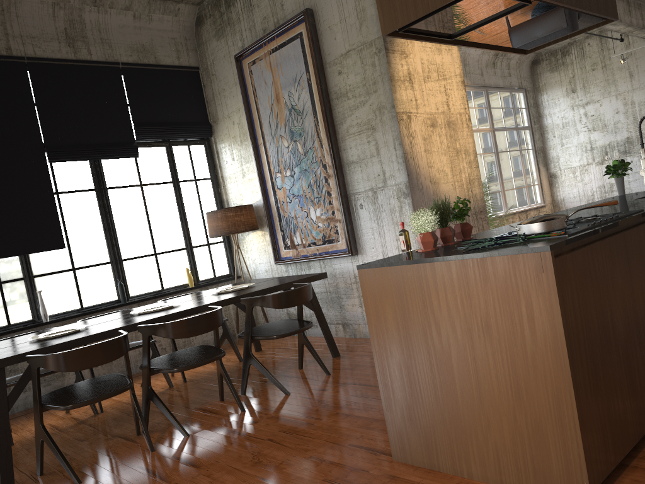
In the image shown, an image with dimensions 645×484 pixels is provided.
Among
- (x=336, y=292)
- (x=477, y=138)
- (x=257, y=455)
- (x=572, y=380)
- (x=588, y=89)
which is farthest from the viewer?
(x=588, y=89)

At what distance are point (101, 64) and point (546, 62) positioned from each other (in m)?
12.8

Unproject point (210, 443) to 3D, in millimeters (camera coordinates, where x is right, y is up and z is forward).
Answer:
(-893, -1469, 4461)

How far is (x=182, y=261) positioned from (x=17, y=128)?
9.32 feet

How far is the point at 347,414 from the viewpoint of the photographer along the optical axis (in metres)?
4.53

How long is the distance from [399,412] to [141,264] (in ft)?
18.7

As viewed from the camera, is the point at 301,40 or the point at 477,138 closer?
the point at 301,40

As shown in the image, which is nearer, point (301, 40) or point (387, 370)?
point (387, 370)

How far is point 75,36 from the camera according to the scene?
25.2 feet

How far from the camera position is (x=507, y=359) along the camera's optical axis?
2808 millimetres

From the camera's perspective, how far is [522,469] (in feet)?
9.38

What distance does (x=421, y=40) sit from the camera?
10.8 ft

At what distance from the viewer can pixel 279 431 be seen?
4.45 meters

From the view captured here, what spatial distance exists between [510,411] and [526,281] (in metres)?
0.70

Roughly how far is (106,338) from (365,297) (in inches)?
101

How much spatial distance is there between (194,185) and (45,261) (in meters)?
2.51

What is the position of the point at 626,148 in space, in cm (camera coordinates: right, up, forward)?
(808, 297, 1484)

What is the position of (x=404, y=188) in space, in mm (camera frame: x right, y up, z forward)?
(936, 818, 6408)

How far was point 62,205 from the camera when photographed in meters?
7.47

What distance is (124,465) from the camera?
14.3 feet

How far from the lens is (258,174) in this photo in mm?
8141

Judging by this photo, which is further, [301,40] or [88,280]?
[88,280]

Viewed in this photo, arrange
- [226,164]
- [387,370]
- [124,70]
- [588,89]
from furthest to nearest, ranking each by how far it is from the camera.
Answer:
[588,89] > [226,164] > [124,70] > [387,370]
